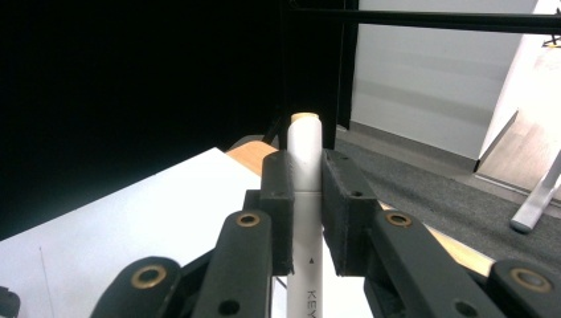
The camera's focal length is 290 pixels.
In this image, the depth of pixel x=479, y=202 is roughly 4.3 feet.
Straight-line distance, pixel x=369, y=117 to pixel x=73, y=29: 5.1 feet.
The white marker seen at x=304, y=192 sits 0.3 feet from the camera.
The camera sees pixel x=285, y=74 at a depth of 4.4 feet.
